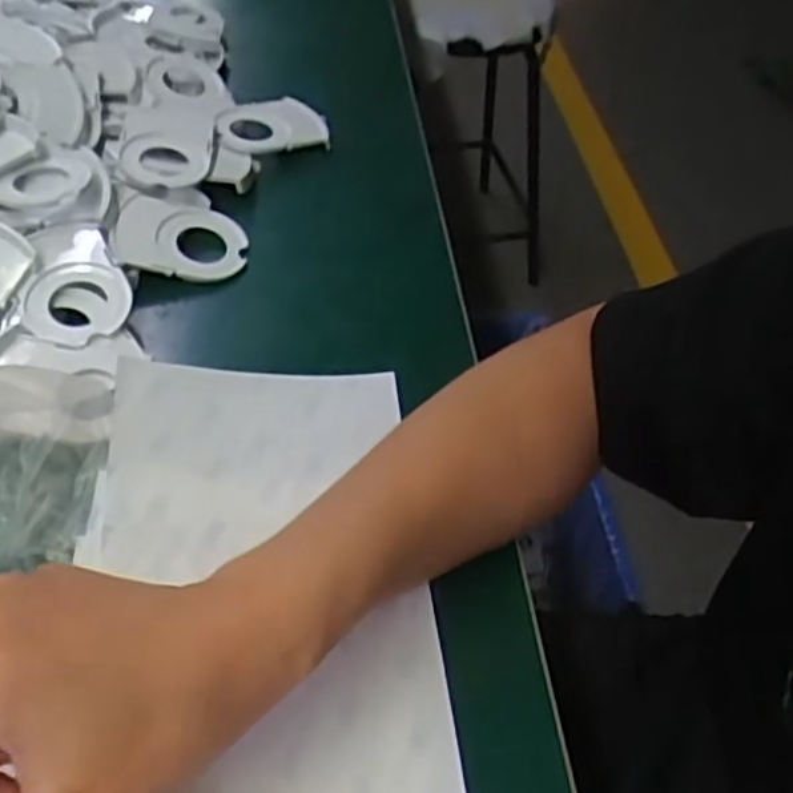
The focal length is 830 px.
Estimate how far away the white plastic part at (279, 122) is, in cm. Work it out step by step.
Edge pixels: (217, 131), (325, 120)
True size ≈ 7.6 cm
Size in pixels = √((325 - 217)² + (131 - 120)²) = 109 px
Depth = focal length × true size / size in pixels = 830 × 7.6 / 109 = 57.9 cm
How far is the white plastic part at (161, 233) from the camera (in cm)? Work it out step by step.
Edge pixels: (112, 232), (246, 260)
True size ≈ 8.1 cm
Size in pixels = √((246 - 112)² + (260 - 232)²) = 137 px
Depth = focal length × true size / size in pixels = 830 × 8.1 / 137 = 49.1 cm
